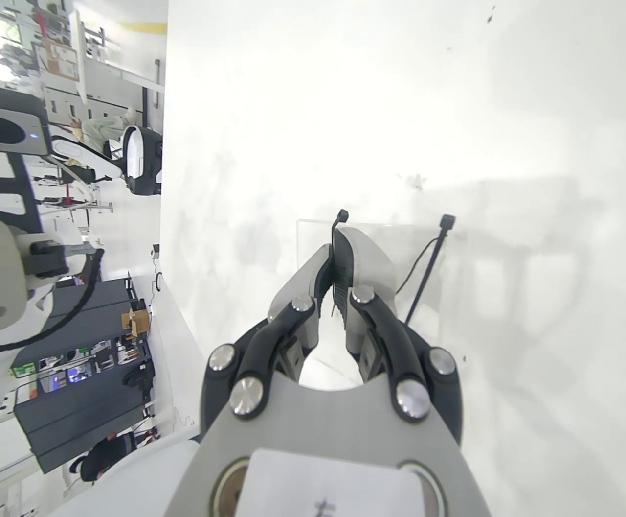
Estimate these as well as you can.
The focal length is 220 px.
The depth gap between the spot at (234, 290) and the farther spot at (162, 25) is 188.3 centimeters.
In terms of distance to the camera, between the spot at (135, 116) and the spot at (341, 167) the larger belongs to the spot at (135, 116).
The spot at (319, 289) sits 9.8 centimeters from the camera.
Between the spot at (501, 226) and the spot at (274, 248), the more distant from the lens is the spot at (274, 248).
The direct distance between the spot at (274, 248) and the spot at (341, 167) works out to 11.1 centimeters.
